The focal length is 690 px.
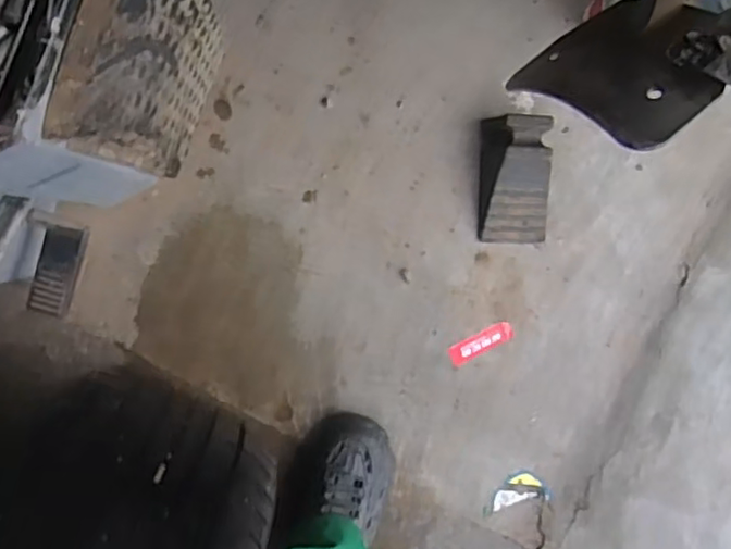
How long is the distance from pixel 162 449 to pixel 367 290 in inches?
17.65

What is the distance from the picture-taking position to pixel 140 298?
916 mm

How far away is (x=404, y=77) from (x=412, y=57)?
30 mm

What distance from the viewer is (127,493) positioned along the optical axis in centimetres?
47.9

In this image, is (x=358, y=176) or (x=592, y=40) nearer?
(x=592, y=40)

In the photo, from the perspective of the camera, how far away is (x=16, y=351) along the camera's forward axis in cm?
92.9

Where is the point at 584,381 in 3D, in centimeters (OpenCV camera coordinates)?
(31.0, 15.0, 97.0)

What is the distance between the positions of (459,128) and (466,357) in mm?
314

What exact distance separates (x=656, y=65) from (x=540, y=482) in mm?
600

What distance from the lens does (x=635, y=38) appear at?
637 mm

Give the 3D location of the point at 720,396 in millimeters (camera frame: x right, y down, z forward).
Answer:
(507, 173, 969)

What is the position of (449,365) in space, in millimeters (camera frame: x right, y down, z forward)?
(118, 125, 959)

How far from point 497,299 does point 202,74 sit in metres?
0.482

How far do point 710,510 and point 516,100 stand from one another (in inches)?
25.33

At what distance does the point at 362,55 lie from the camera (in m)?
0.915

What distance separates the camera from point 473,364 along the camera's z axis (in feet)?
3.159

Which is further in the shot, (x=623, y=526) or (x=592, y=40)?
(x=623, y=526)

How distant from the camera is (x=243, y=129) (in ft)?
2.976

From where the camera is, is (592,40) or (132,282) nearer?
(592,40)

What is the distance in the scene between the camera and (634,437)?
3.187 feet

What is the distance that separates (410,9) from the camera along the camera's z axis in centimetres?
91.4
